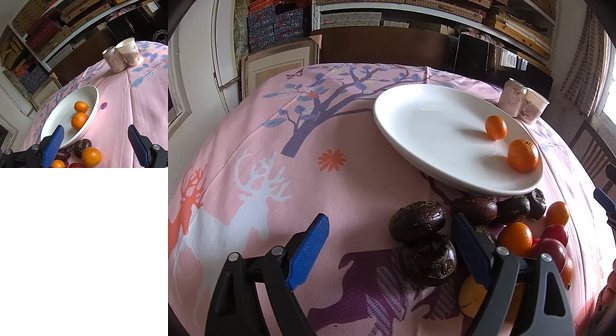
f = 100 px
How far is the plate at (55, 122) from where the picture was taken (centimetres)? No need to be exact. 38
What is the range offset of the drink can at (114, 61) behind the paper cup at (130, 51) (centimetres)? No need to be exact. 5
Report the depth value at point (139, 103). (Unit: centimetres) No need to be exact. 19
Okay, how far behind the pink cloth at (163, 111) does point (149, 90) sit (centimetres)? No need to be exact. 6
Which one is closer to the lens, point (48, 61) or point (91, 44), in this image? point (91, 44)
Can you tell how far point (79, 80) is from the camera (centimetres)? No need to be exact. 57
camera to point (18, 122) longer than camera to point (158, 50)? Yep
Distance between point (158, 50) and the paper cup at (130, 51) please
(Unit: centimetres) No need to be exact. 11
